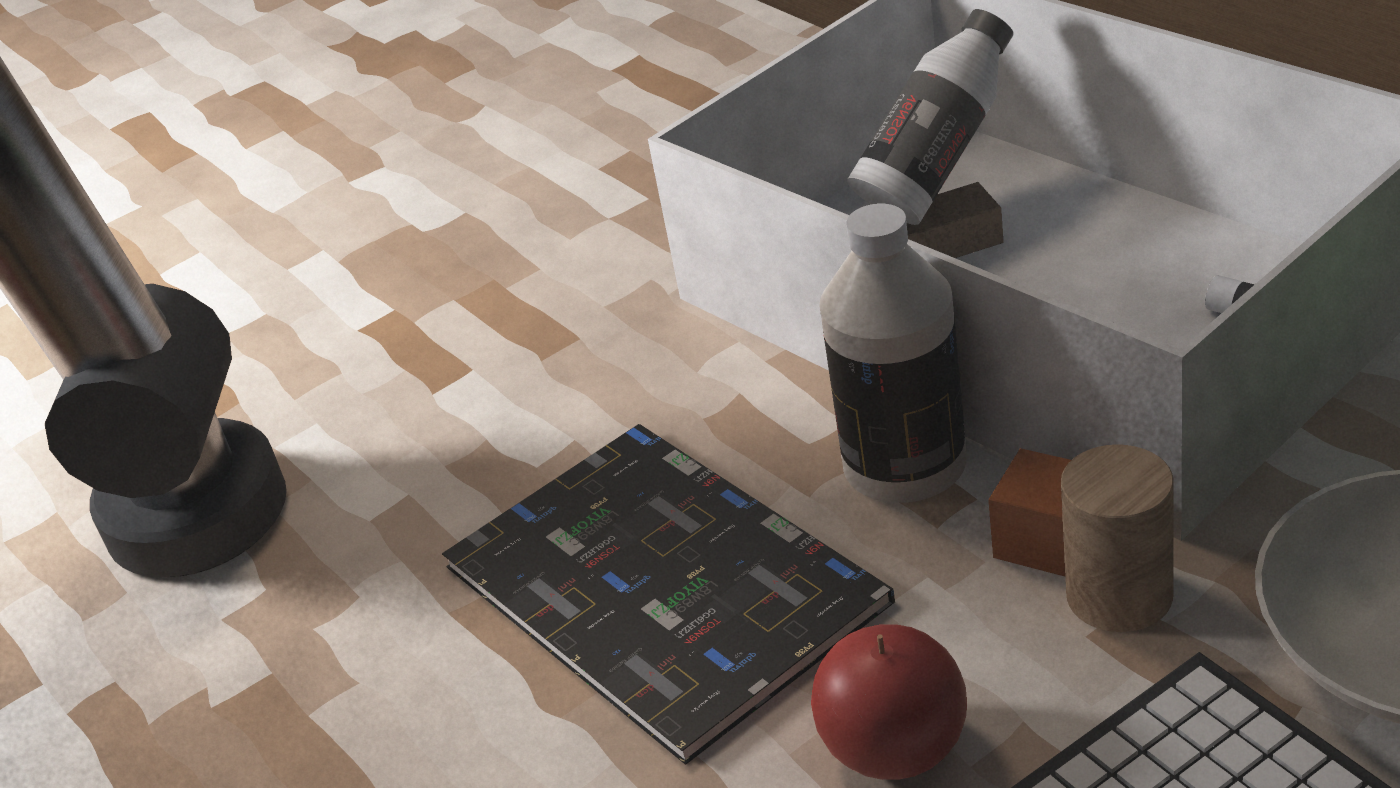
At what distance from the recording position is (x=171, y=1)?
168.0 cm

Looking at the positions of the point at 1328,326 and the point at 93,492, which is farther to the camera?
the point at 93,492

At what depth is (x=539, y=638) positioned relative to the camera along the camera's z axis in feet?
3.13

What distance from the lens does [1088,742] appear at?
83.0 centimetres

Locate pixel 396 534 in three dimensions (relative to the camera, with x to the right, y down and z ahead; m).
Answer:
(-0.173, 0.080, 1.041)

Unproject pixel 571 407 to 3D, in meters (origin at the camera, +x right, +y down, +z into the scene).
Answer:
(-0.078, 0.008, 1.108)

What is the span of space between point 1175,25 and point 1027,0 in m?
1.74

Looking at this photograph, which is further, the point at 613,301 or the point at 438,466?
the point at 613,301

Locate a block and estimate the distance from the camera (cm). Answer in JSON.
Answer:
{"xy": [1029, 513], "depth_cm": 91.6}

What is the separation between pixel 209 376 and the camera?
1.02 m

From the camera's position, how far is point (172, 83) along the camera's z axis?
1.54 m

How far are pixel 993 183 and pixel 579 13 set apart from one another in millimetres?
462

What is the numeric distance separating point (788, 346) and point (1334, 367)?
1.036ft

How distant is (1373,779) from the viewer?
0.79 m

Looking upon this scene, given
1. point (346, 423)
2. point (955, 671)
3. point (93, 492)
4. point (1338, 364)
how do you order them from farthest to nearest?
point (346, 423) → point (93, 492) → point (1338, 364) → point (955, 671)

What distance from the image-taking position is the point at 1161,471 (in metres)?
0.87

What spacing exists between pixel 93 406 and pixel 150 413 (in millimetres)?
30

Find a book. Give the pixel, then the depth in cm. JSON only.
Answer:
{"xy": [667, 588], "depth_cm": 95.6}

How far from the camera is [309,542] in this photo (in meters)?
1.05
